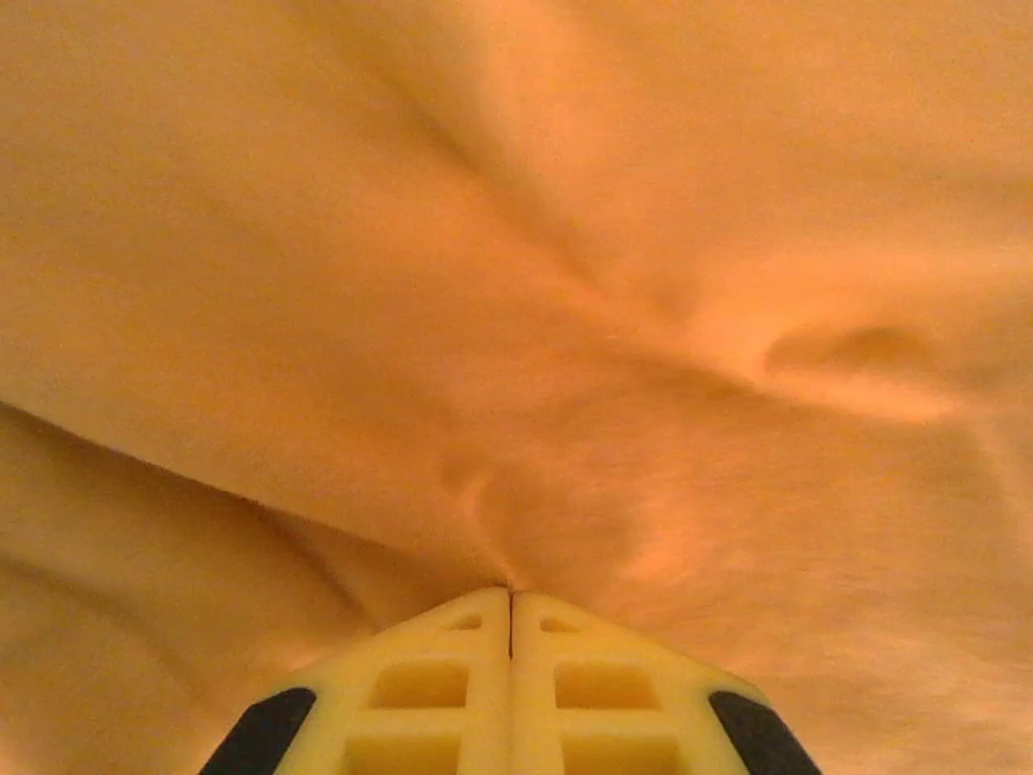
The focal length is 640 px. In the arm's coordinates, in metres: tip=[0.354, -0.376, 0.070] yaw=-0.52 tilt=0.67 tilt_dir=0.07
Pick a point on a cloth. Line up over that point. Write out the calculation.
Cloth: pixel (622, 307)
Where the gripper would land: (470, 595)
Error right in the image ≈ 0.019 m
Error up in the image ≈ 0.047 m
Image right, in the arm's axes = (cos(yaw), sin(yaw)) = (cos(-0.52), sin(-0.52)) = (0.868, -0.497)
Image up, in the arm's axes = (-sin(yaw), cos(yaw)) = (0.497, 0.868)
Move = error right · image right + error up · image up = 0.019 · (0.868, -0.497) + 0.047 · (0.497, 0.868) = (0.040, 0.031) m
Target = tip + move = (0.354, -0.376) + (0.040, 0.031) = (0.394, -0.345) m
Length of the move = √(0.040² + 0.031²) = 0.051 m
Lined up already (within 0.02 m)? 0.051 ≥ 0.02, so no
